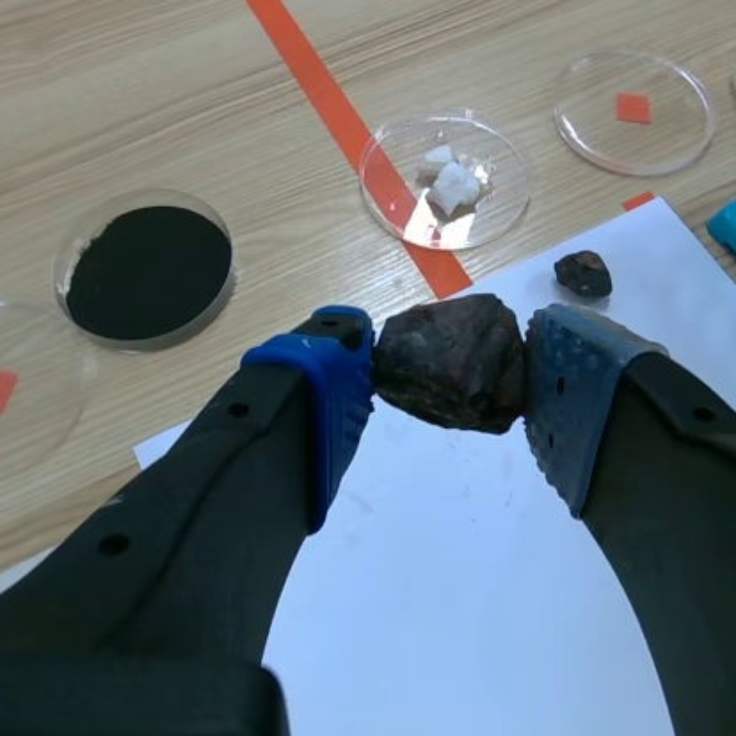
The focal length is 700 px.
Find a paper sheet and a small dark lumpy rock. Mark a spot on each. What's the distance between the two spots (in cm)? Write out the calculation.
Paper sheet: pixel (457, 623), depth: about 27.9 cm
Small dark lumpy rock: pixel (448, 360), depth: about 13.5 cm
Gap across the image: about 10.9 cm
Depth gap = 27.9 - 13.5 = 14.4 cm
Straight-line distance = sqrt(gap across the image^2 + depth gap^2) = sqrt(10.9^2 + 14.4^2) = 18.1 cm
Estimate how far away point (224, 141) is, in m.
0.391
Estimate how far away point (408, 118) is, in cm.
39.8
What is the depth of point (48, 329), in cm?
33.8
